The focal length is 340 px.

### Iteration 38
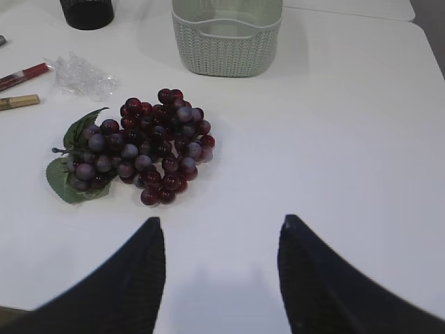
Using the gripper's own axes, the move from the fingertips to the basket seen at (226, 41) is 0.01m to the right, 0.02m up and 0.37m forward.

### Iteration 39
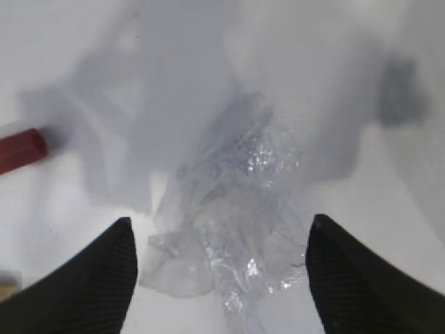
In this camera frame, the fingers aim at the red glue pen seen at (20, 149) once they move up.
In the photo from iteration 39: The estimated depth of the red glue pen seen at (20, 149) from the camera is 0.12m.
